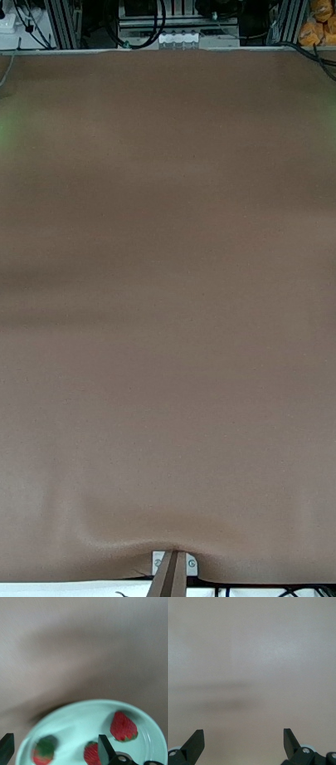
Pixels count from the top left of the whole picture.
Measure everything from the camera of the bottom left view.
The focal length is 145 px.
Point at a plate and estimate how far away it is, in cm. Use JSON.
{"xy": [75, 721], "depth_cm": 19.2}
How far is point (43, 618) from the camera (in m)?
0.159
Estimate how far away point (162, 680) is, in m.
0.188
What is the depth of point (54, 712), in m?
0.186
